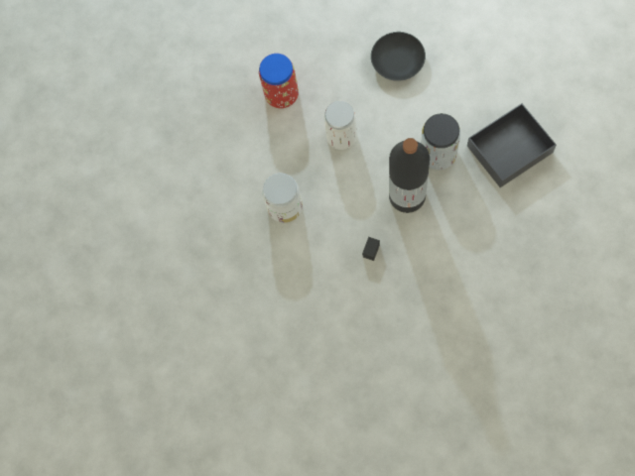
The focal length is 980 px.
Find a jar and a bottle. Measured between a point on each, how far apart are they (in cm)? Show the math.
Jar: pixel (282, 197), depth ≈ 221.9 cm
Bottle: pixel (408, 176), depth ≈ 209.5 cm
Difference in the image plane ≈ 27.7 cm
Depth difference = 221.9 - 209.5 = 12.4 cm
Distance = √(difference in the image plane² + depth difference²) = √(27.7² + 12.4²) = 30.3 cm
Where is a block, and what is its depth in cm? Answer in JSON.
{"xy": [371, 248], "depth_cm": 226.0}
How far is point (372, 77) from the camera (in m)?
2.431
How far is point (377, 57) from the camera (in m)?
2.434
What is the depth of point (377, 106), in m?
2.407
